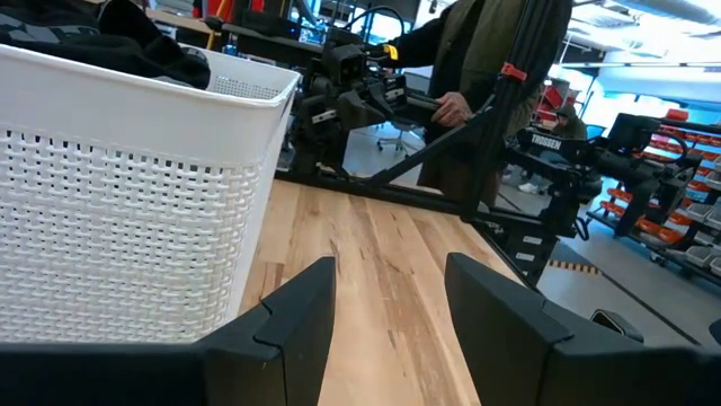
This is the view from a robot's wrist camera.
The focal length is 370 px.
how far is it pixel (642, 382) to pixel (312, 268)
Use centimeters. 6.4
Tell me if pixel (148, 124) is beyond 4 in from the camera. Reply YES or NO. YES
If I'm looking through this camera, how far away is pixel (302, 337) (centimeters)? 6.5
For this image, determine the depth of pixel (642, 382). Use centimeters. 4.2
